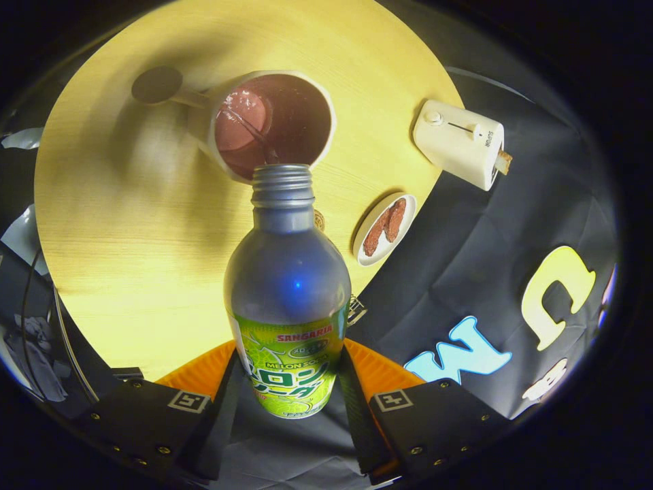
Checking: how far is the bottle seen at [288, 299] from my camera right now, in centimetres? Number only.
8.1
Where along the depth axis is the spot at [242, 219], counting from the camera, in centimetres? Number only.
25.3
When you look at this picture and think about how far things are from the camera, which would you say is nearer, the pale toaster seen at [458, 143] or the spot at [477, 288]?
pale toaster seen at [458, 143]
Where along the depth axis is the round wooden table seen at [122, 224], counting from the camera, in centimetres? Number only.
15.7
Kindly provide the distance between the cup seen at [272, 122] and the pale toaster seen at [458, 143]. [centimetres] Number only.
33.2
